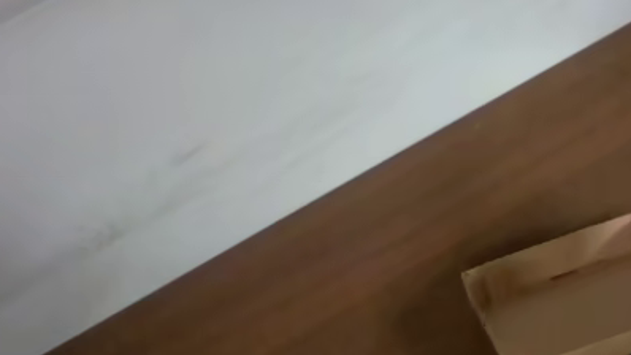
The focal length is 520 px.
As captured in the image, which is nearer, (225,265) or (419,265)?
(419,265)

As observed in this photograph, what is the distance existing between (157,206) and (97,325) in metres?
0.213

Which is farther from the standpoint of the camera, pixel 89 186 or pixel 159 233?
pixel 159 233

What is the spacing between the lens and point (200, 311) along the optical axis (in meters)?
0.634

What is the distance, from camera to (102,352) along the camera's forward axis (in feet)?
2.127

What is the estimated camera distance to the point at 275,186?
618mm

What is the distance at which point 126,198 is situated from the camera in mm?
548

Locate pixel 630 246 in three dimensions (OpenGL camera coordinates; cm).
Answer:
(32.8, -7.1, -49.4)

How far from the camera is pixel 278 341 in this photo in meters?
0.577

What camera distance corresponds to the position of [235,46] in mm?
471

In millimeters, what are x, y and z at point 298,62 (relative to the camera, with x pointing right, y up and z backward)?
(-14, 110, -507)

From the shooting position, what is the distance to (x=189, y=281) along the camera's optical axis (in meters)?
0.662

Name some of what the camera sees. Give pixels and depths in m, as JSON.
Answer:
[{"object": "box", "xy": [588, 293], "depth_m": 0.461}]

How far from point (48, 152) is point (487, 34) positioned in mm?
456

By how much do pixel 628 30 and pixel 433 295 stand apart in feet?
1.471

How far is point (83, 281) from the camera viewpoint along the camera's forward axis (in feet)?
1.999

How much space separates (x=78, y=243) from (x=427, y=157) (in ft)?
1.327

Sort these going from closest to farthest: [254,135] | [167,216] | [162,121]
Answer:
[162,121]
[254,135]
[167,216]
